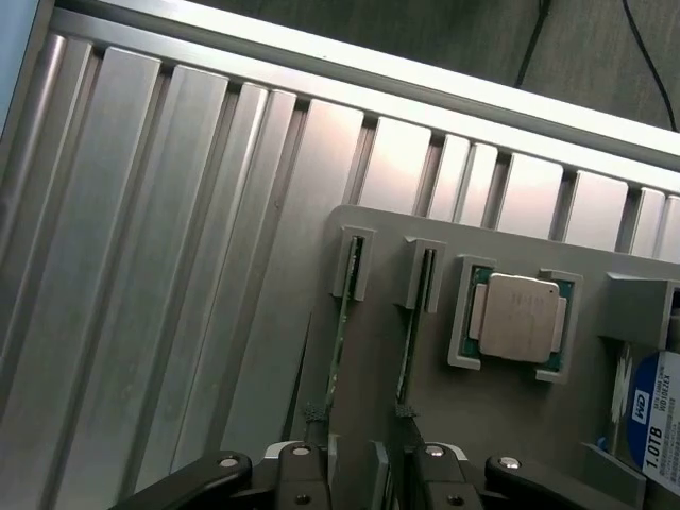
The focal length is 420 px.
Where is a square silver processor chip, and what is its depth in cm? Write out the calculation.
Position in the image: (521, 310)
Endpoints: (512, 359), (525, 278)
Span in the image = √((525 − 512)² + (359 − 278)²) = 82 px
Actual span ≈ 4.3 cm
Distance from the camera = focal length × actual span / span in the image = 420 × 4.3 / 82 = 22.0 cm
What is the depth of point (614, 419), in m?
0.218
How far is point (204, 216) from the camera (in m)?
0.238
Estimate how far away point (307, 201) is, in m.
0.237
